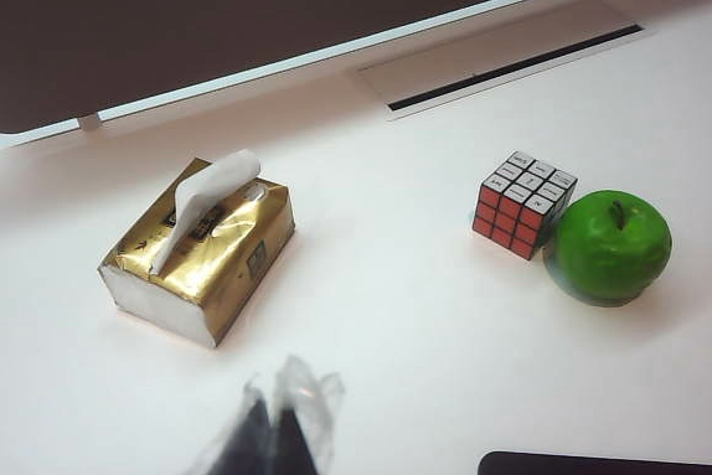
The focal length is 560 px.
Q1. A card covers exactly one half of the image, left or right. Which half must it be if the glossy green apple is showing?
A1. left

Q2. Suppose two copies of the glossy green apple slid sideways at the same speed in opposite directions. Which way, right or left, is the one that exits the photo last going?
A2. left

